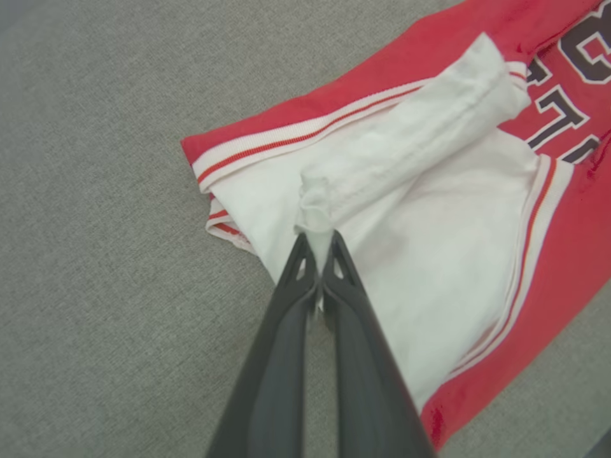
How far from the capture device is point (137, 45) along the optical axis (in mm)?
202

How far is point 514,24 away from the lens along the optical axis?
17.6 centimetres

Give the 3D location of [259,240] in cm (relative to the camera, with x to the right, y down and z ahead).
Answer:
(-2.2, 0.5, 14.9)

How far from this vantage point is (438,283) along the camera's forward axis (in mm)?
145

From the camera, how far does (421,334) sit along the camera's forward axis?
0.457 feet

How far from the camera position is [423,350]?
139 millimetres

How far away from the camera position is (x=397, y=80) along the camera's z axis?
0.17 m

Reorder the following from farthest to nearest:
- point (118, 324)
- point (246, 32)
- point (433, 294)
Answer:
point (246, 32)
point (118, 324)
point (433, 294)

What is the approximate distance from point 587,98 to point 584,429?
0.19 metres

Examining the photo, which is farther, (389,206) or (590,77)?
(590,77)

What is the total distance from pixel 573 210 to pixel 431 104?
0.322 feet

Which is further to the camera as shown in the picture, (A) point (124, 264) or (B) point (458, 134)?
(A) point (124, 264)

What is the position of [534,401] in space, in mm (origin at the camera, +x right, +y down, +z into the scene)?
(120, 90, 160)

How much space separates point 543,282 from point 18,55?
37.7cm

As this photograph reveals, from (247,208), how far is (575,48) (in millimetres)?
219

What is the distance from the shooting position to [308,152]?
0.16m

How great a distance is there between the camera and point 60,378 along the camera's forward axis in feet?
0.54
